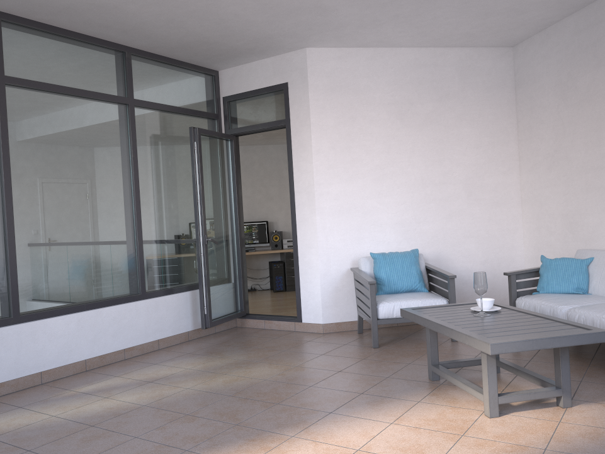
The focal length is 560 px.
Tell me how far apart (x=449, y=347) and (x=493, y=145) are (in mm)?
2420

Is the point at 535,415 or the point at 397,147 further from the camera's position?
the point at 397,147

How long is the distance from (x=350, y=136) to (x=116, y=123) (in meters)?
2.29

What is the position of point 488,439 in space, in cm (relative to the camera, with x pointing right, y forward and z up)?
(94, 284, -108)

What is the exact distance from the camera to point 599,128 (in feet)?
16.0

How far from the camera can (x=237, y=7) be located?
4.48 meters

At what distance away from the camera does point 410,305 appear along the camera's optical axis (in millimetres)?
4965

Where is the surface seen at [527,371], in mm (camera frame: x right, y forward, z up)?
(1445, 3600, -925)

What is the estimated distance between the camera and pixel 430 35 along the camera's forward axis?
550cm

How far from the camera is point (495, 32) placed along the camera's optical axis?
18.1ft

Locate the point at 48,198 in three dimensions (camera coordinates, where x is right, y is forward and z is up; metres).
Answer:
(-2.08, 4.54, 0.24)

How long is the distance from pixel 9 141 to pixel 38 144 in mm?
243

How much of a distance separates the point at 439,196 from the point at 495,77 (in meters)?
1.44

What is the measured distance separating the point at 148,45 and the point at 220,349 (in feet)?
9.67

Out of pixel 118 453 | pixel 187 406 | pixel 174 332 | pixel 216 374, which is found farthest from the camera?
pixel 174 332

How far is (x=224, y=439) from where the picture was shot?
3.03 m

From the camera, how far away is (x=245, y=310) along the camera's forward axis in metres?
6.21

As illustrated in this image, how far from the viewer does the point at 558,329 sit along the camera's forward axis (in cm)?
317

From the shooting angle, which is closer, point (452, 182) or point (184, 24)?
point (184, 24)

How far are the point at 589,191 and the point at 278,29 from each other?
3.16m

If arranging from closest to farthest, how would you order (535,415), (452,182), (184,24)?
(535,415)
(184,24)
(452,182)

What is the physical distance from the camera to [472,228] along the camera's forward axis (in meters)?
5.99

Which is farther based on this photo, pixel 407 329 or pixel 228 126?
pixel 228 126
